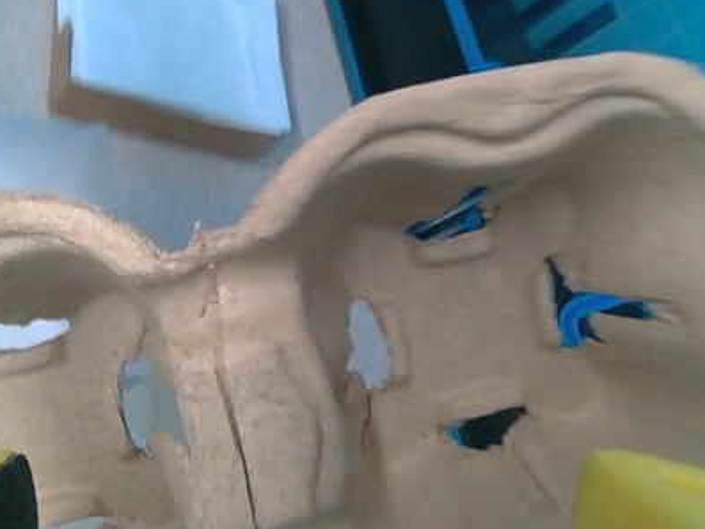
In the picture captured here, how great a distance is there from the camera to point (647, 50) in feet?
1.985

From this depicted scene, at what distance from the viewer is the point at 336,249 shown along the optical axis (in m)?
0.146

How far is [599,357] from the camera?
0.548 ft

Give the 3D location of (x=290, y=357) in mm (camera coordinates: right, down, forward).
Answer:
(-11, 16, 120)

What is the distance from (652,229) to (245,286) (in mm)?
84

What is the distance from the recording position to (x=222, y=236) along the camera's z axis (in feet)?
0.379

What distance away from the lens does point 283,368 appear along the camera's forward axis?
11.9 centimetres

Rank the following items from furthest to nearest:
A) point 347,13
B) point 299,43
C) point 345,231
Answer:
point 347,13
point 299,43
point 345,231

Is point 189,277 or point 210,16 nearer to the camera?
point 189,277

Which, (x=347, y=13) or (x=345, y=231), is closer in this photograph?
(x=345, y=231)

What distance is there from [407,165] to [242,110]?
524mm

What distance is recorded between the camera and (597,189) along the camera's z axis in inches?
5.89

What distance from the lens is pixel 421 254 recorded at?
15.9 centimetres

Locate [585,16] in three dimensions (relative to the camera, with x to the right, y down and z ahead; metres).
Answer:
(0.213, -0.228, 0.644)

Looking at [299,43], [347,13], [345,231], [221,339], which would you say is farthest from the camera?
[347,13]

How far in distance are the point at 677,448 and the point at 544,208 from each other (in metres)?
0.058

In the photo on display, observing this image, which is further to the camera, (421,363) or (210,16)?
(210,16)

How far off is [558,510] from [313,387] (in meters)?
0.062

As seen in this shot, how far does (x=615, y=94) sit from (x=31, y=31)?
58.8 centimetres

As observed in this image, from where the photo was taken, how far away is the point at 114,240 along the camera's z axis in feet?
0.384

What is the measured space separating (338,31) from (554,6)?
0.943ft

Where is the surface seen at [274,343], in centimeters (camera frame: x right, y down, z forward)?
(-1.3, 1.3, 11.9)

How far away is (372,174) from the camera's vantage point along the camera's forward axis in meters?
0.124
